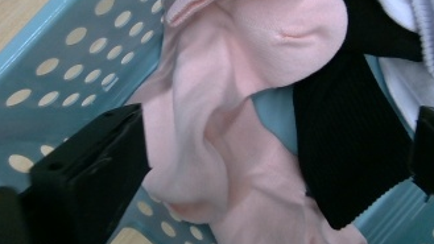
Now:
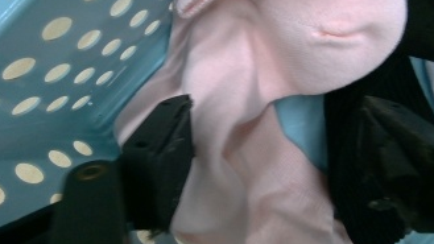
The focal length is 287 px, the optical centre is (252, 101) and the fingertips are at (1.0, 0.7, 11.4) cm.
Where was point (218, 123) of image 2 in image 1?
[201, 110]
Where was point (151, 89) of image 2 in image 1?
[146, 89]
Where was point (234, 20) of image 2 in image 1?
[214, 28]
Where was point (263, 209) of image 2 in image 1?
[244, 186]
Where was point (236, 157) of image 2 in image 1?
[220, 142]
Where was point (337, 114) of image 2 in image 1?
[301, 103]
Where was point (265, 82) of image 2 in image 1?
[242, 79]
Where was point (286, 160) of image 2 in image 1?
[264, 145]
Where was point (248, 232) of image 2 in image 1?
[232, 205]
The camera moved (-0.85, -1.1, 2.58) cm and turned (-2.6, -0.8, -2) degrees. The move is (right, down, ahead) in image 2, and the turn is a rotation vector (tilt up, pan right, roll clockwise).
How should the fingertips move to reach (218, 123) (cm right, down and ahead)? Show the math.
In image 1: (201, 110)
Lens distortion: small
Corrected for the turn = (201, 110) rotated by (2.6, 0.8, 2) degrees = (205, 95)
Shift in y = 95 − 123 = -28 px
Pixels from centre = 95 − 101 = -6 px
Depth = (focal length × move down − pixels from centre × move ahead) / shift = (287 × (-1.1) − (-6) × 2.58) / (-28) = (-315.7 − (-15.48)) / (-28) = -300.22 / (-28) = 10.7 cm
Right of the camera = (x − centre x) × depth / focal length = (218 − 252) × 10.7 / 287 = -1.3 cm
Down from the camera = (y − centre y) × depth / focal length = (123 − 101) × 10.7 / 287 = 0.8 cm
Offset = (right, down, depth) − fingertips = (-1.3, 0.8, 10.7) − (1.0, 0.7, 11.4) = (-2.3, 0.1, -0.7) cm
Would closing now pinch that exact spot? maybe
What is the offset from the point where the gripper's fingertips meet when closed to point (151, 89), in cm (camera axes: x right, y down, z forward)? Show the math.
In image 1: (146, 89)
Lens distortion: small
Corrected for the turn = (146, 89) rotated by (2.6, 0.8, 2) degrees = (151, 72)
Shift in y = 72 − 89 = -17 px
Pixels from centre = 72 − 101 = -29 px
Depth = (focal length × move down − pixels from centre × move ahead) / shift = (287 × (-1.1) − (-29) × 2.58) / (-17) = (-315.7 − (-74.82)) / (-17) = -240.88 / (-17) = 14.2 cm
Right of the camera = (x − centre x) × depth / focal length = (151 − 252) × 14.2 / 287 = -5.0 cm
Down from the camera = (y − centre y) × depth / focal length = (89 − 101) × 14.2 / 287 = -0.6 cm
Offset = (right, down, depth) − fingertips = (-5.0, -0.6, 14.2) − (1.0, 0.7, 11.4) = (-6.0, -1.3, 2.8) cm
Would closing now pinch that exact spot? no
